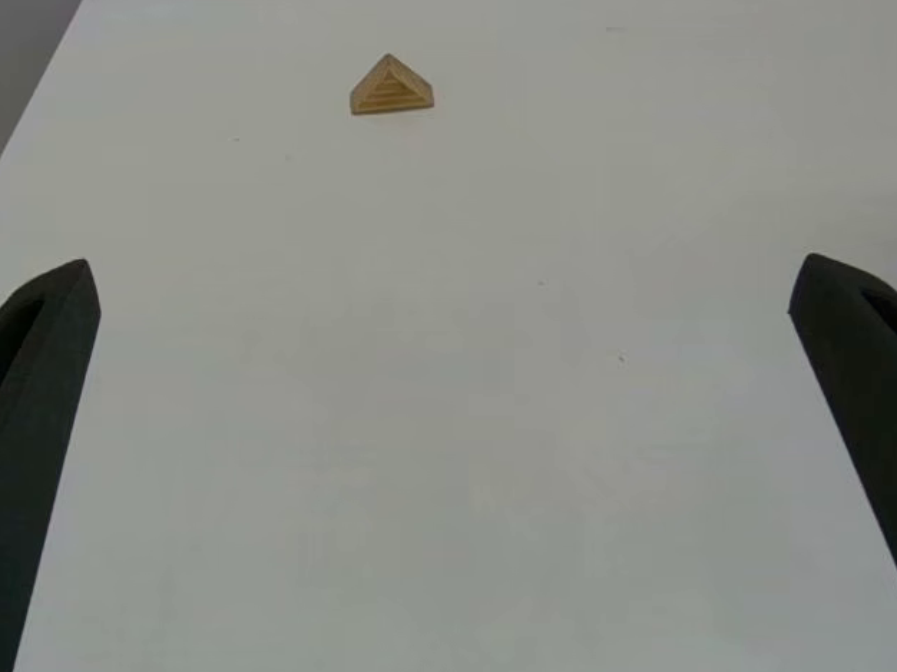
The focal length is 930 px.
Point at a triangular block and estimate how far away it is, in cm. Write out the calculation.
Location: (393, 89)
Opposite edges: (354, 86), (423, 79)
Apparent size = √((423 - 354)² + (86 - 79)²) = 69 px
Real size ≈ 4.0 cm
Distance from the camera = focal length · real size / apparent size = 930 · 4.0 / 69 = 53.9 cm
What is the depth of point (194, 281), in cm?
44.1
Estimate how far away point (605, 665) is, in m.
0.29
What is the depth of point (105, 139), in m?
0.54
